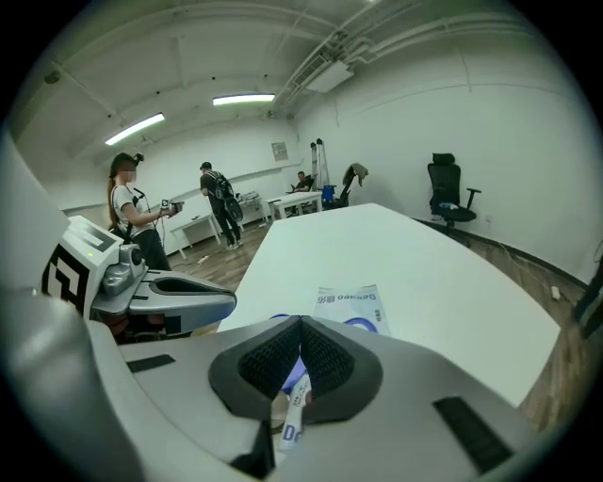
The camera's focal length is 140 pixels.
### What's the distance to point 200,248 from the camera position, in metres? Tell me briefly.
It's 2.91 metres away.

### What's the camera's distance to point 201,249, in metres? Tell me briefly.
Maybe 2.87 metres.

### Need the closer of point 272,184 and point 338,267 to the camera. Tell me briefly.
Pretty sure it's point 338,267.

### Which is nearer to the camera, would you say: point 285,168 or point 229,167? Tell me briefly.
Point 229,167, I think.

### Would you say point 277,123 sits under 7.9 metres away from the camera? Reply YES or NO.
YES

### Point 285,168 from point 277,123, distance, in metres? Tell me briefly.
I get 1.39 metres.

